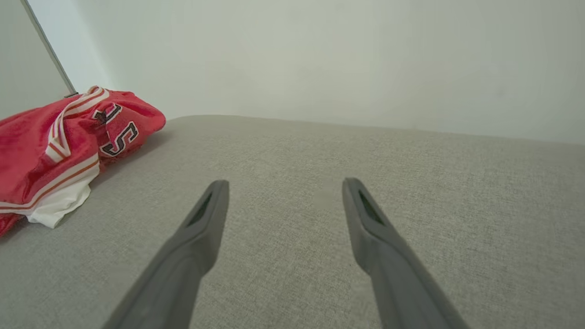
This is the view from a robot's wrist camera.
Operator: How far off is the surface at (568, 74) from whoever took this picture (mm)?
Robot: 357 millimeters.
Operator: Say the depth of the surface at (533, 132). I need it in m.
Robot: 0.409 meters.
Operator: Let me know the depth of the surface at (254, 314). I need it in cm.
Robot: 15.6 centimeters.
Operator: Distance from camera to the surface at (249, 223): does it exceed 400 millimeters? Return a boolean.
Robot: False
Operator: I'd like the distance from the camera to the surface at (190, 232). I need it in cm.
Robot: 8.4 centimeters.
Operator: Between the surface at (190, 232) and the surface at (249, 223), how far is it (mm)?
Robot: 137 millimeters.
